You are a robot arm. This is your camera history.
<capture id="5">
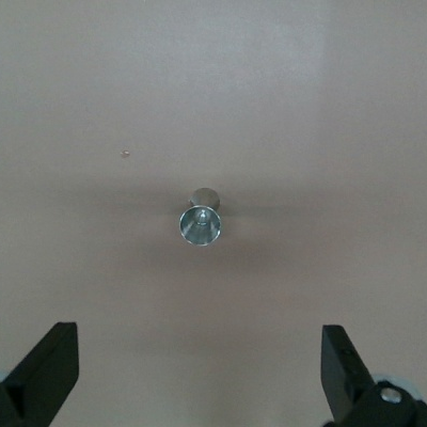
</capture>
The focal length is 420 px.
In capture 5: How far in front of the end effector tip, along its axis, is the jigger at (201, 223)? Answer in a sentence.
Depth-wise, along the approach, the jigger at (201, 223) lies in front of the fingers by 12.5 inches.
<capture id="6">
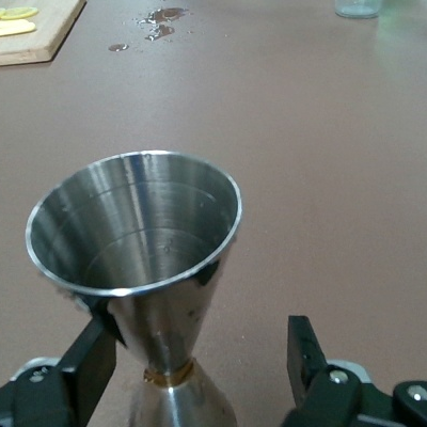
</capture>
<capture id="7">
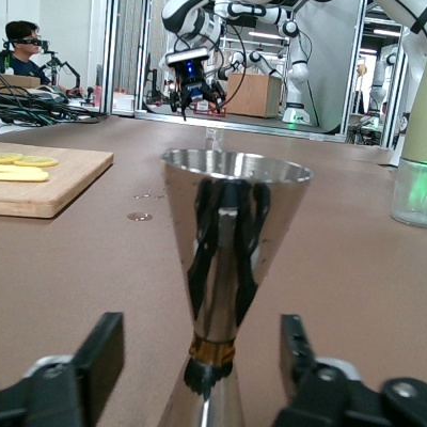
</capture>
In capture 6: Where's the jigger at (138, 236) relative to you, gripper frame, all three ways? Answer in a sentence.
Expressed in the hand's own frame, the displacement to the jigger at (138, 236) is 0.6 inches left, 1.9 inches up and 1.6 inches back.
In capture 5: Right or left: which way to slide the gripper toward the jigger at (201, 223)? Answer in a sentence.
To center on the jigger at (201, 223), the arm must translate left.
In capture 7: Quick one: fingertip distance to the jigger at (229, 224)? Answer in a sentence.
The distance separating the jigger at (229, 224) from the fingertips is 2.7 inches.
